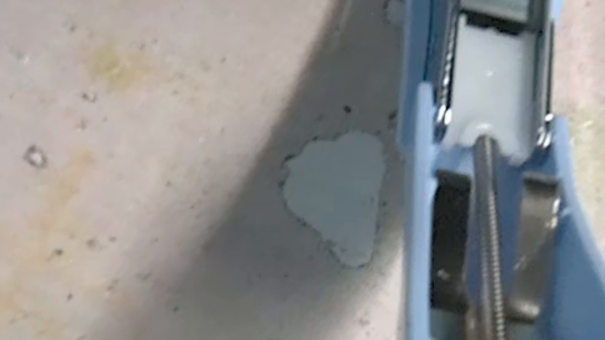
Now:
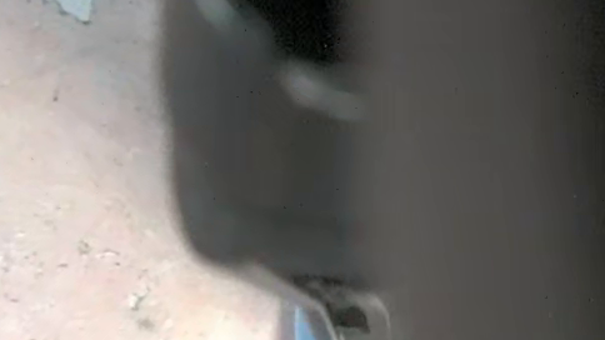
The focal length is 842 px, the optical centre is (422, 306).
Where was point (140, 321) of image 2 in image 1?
out of view
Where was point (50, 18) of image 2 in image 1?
out of view
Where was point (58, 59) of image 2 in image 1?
out of view
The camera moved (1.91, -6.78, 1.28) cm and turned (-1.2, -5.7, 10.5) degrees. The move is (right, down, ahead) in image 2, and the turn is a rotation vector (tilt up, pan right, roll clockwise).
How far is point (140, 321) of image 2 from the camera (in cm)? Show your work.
Match in image 1: out of view, so can't triangulate
Estimated depth ≈ 13.0 cm
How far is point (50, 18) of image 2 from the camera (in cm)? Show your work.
Match in image 1: out of view, so can't triangulate
Estimated depth ≈ 12.9 cm
